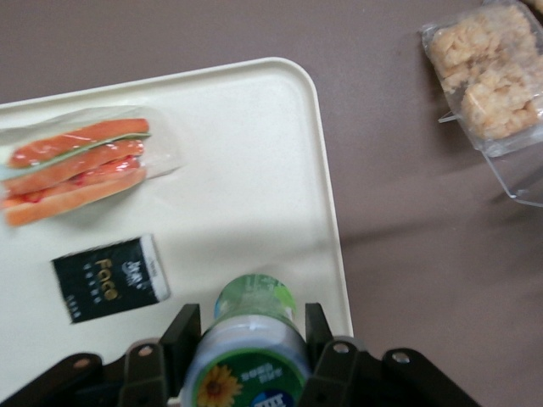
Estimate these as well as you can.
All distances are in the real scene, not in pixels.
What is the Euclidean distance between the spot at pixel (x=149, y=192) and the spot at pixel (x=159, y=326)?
116mm
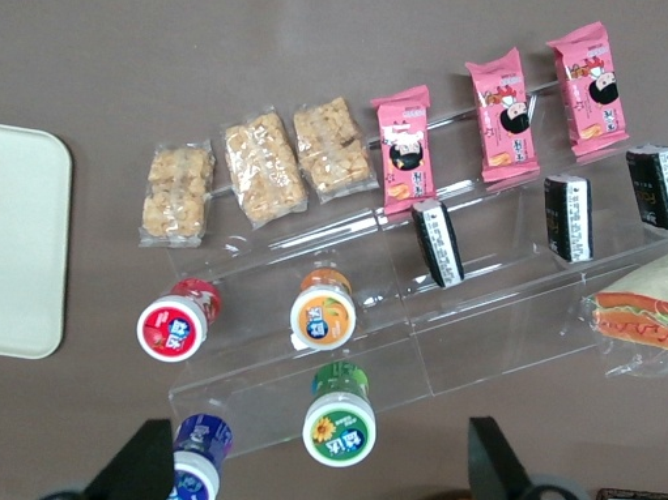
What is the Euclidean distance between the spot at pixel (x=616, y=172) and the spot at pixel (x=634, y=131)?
51mm
